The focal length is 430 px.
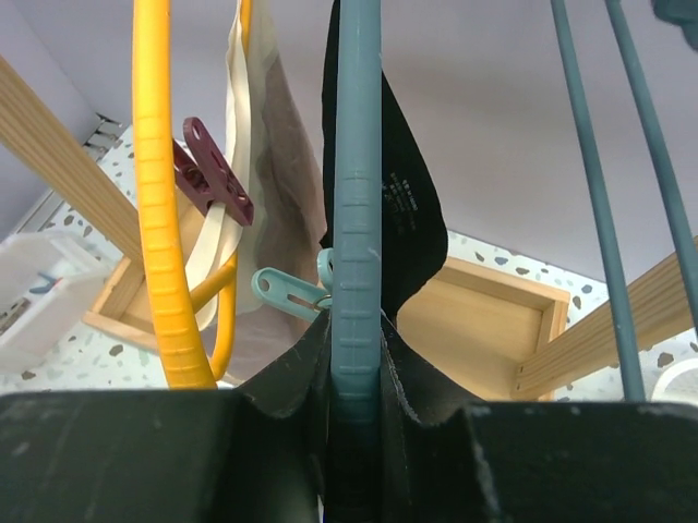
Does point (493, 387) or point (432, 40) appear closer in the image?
point (432, 40)

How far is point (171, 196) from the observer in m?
0.113

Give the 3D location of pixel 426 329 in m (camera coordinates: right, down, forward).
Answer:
(0.091, 0.081, 0.567)

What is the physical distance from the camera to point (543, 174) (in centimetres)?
46.9

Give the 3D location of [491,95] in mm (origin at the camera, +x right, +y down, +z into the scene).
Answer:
(128, -166, 409)

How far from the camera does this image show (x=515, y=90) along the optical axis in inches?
15.52

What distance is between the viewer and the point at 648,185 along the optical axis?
1.399 ft

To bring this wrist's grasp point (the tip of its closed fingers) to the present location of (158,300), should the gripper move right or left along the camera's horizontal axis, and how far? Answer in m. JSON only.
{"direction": "left", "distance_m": 0.051}

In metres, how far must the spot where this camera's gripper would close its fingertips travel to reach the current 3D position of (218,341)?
0.051

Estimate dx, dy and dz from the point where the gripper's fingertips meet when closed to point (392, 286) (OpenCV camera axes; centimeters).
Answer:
(1.7, -1.0, 5.0)

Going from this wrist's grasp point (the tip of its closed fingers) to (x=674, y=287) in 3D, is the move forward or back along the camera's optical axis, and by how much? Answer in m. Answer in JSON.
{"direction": "forward", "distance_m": 0.109}

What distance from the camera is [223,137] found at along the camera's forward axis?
0.666 m

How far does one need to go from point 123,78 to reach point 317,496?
73.5 cm

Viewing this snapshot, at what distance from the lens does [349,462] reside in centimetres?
9.3

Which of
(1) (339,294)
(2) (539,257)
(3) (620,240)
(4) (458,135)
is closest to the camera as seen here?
(1) (339,294)

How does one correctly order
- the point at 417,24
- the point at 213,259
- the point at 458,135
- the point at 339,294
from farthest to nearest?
1. the point at 458,135
2. the point at 417,24
3. the point at 213,259
4. the point at 339,294

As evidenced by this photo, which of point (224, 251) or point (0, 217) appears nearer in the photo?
point (224, 251)

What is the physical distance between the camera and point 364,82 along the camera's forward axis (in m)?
0.117

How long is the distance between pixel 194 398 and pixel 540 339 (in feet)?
1.879

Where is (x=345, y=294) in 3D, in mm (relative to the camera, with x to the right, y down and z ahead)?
(-3, 6, 100)

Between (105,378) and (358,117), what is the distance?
0.580 meters

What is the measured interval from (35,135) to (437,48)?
0.365 meters

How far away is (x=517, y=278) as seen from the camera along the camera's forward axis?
0.549m

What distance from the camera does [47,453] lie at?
0.031 m

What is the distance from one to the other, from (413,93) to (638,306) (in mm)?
294

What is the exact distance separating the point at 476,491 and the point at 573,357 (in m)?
0.401

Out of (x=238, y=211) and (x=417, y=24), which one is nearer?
(x=238, y=211)
